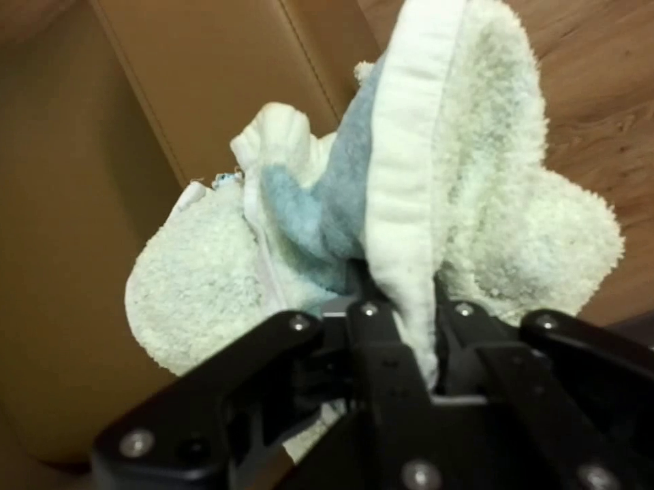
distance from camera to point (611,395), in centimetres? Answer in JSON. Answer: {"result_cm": 11.2}
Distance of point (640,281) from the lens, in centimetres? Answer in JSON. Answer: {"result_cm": 87.5}
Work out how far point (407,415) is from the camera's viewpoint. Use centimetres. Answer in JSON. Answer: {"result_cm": 8.3}
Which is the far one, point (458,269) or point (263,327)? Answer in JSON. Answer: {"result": "point (458,269)"}
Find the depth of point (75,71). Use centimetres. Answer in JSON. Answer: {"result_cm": 52.8}
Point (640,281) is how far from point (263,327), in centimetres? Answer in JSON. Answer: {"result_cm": 93.2}
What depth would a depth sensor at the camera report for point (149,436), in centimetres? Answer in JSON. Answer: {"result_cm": 8.3}
